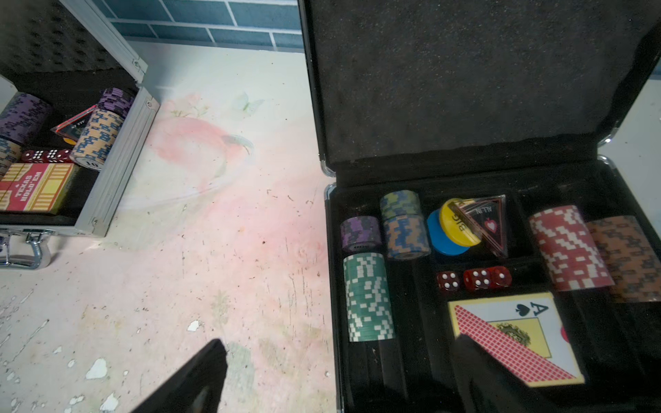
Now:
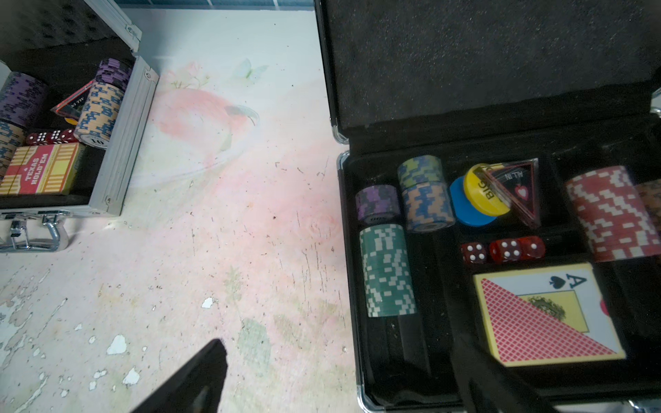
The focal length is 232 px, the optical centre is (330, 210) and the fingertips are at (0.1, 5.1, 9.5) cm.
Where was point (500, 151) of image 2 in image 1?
[471, 188]
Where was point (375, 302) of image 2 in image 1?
[355, 327]
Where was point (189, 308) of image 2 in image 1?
[175, 331]
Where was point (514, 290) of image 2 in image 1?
[484, 317]
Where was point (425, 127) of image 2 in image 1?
[404, 164]
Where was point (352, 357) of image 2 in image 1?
[334, 381]
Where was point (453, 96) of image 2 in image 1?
[429, 139]
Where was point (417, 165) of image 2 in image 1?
[396, 199]
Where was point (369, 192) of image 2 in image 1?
[352, 222]
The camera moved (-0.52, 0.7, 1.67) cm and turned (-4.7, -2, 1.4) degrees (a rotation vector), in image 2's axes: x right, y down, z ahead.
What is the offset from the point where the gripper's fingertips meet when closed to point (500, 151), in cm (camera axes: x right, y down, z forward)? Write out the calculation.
In image 1: (471, 188)
Lens distortion: small
Corrected for the turn = (471, 188) rotated by (4.7, 2, -1.4) degrees = (483, 164)
Disparity in x = 483 - 500 = -17 px
Pixels from centre = 483 - 330 = 153 px
Depth = (focal length * move right - pixels from centre * move ahead) / disparity = (232 * (-0.52) - 153 * 1.67) / (-17) = (-120.64 - 255.51) / (-17) = -376.15 / (-17) = 22.1 cm
Right of the camera ≈ 16.3 cm
Down from the camera ≈ -5.3 cm
Offset = (right, down, depth) - fingertips = (16.3, -5.3, 22.1) - (0.1, 5.1, 9.5) = (16.2, -10.4, 12.6) cm
Would closing now pinch that exact spot? no
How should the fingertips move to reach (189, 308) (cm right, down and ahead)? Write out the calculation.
In image 1: (175, 331)
Lens distortion: small
Corrected for the turn = (175, 331) rotated by (4.7, 2, -1.4) degrees = (195, 309)
Disparity in x = 195 - 189 = 6 px, too small to triangulate
Depth by eye ≈ 24.3 cm
Right of the camera ≈ -14.7 cm
Down from the camera ≈ 9.6 cm
Offset = (right, down, depth) - fingertips = (-14.7, 9.6, 24.3) - (0.1, 5.1, 9.5) = (-14.8, 4.5, 14.8) cm
Would closing now pinch that exact spot? no
